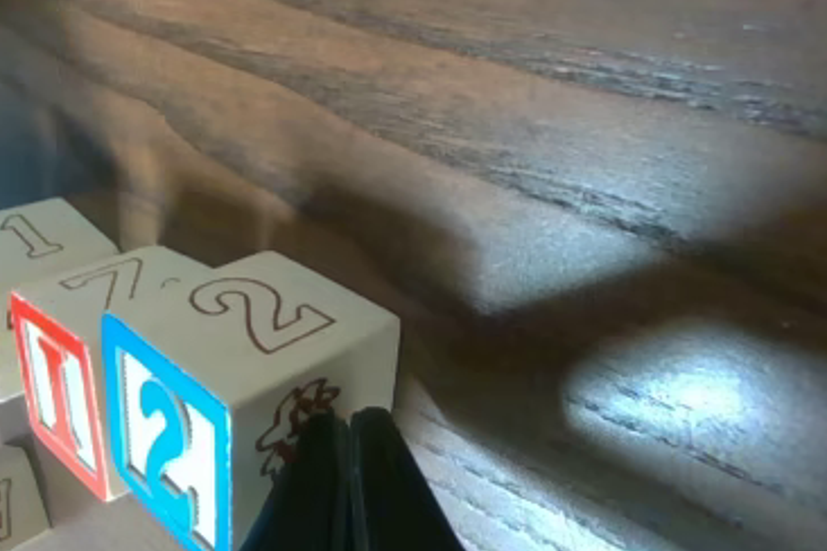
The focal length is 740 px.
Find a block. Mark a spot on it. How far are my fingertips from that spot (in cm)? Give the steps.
Where the fingertips would meet: at (337, 466), depth ≈ 9.5 cm
Block: at (251, 348), depth ≈ 9.2 cm
Ahead = object depth - fingertip depth = 9.2 - 9.5 = -0.3 cm
Right of the fingertips ≈ -1.1 cm
Down from the fingertips ≈ -1.6 cm
Straight-line distance = sqrt(ahead^2 + right^2 + down^2) = sqrt((-0.3)^2 + (-1.1)^2 + (-1.6)^2) = 2.0 cm
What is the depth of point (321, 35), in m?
0.100
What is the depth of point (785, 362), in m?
0.067
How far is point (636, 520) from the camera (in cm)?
8.2
